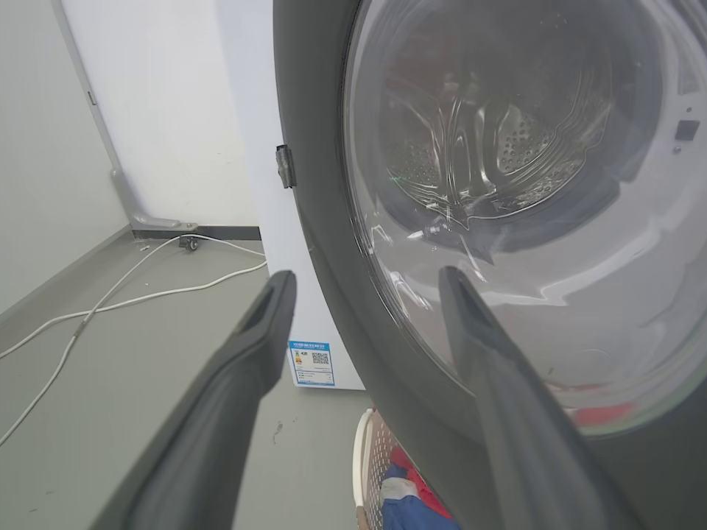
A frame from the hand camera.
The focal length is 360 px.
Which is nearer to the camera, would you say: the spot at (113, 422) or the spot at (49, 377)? The spot at (113, 422) is closest.
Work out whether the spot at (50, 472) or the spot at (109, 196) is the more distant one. The spot at (109, 196) is more distant.
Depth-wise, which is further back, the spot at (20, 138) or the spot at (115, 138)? The spot at (115, 138) is further away.
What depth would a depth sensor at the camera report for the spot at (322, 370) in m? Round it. I'd say 0.64 m.
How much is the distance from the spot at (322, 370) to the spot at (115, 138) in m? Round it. Around 0.97 m.
